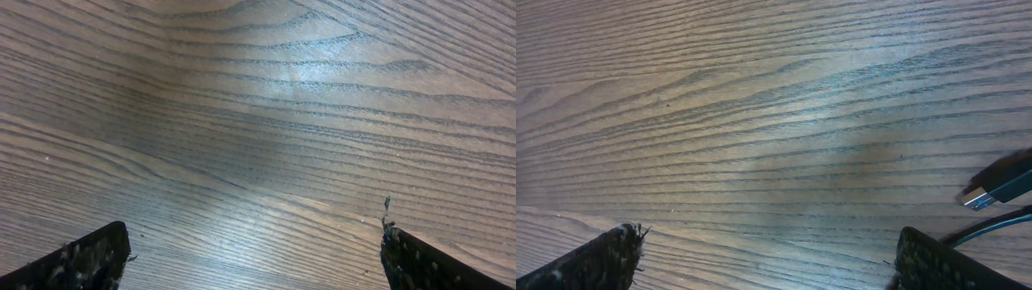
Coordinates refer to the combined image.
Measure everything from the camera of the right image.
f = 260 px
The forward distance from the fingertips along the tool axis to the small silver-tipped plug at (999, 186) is 0.035 m.
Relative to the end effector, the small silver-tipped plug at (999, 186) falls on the right.
